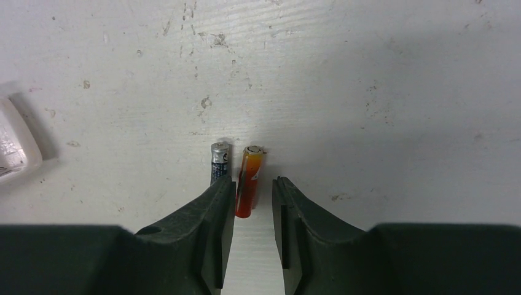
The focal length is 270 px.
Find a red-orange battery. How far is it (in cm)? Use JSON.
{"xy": [254, 153], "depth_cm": 14.3}
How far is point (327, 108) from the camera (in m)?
0.134
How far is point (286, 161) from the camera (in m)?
0.149
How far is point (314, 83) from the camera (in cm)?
13.2
